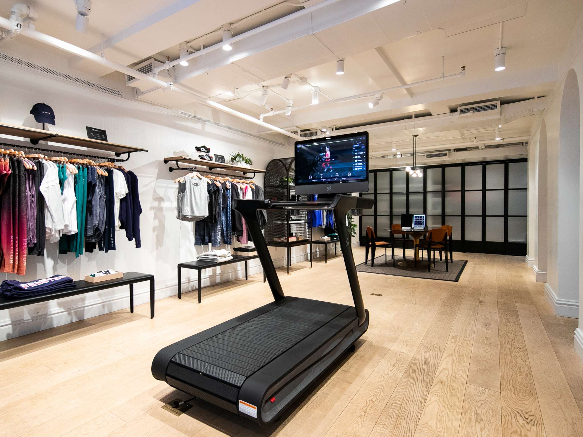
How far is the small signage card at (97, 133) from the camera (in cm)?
395.3
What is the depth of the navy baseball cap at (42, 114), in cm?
348.8
